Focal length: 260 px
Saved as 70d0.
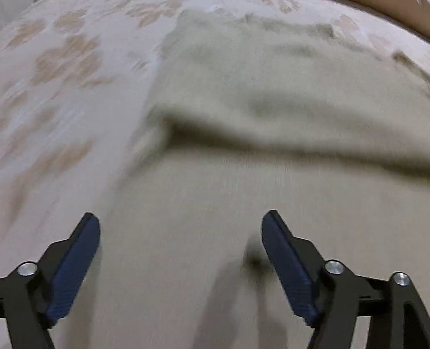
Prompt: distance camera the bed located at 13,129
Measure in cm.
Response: 16.2cm.

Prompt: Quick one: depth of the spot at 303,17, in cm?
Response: 35.8cm.

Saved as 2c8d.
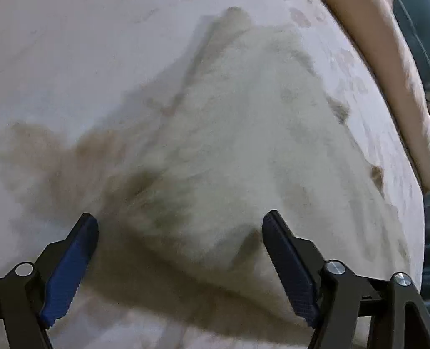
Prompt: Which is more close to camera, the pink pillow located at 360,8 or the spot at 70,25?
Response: The spot at 70,25.

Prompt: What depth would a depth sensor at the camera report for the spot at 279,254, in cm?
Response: 10.6cm.

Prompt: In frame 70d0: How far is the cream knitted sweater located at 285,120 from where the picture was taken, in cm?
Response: 19.0cm.

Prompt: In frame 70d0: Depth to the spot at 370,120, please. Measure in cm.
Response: 20.3cm.

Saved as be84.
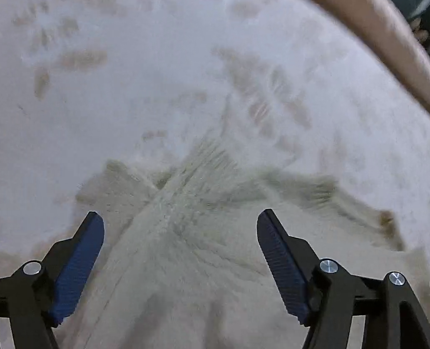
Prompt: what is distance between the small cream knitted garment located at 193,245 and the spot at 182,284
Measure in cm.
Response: 2.9cm.

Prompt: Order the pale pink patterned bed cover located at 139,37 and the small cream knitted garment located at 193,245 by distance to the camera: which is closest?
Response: The small cream knitted garment.

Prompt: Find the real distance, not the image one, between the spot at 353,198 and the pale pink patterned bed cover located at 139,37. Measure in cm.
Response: 30.6cm.

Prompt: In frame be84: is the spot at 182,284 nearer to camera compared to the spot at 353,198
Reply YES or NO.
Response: YES.

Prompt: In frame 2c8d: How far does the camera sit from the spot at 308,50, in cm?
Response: 34.0cm.

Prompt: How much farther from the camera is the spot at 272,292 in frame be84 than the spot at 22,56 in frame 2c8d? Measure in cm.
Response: 10.1cm.

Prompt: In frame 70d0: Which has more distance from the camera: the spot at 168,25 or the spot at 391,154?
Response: The spot at 168,25.

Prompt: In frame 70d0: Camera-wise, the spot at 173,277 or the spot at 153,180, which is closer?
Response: The spot at 173,277.

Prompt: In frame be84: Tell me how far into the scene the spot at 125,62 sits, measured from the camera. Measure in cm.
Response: 19.9cm.

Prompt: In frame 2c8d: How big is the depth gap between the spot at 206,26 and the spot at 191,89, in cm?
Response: 3.0cm.

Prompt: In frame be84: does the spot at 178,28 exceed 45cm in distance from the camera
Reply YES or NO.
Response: NO.

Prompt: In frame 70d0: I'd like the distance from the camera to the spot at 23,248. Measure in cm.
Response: 11.8cm.

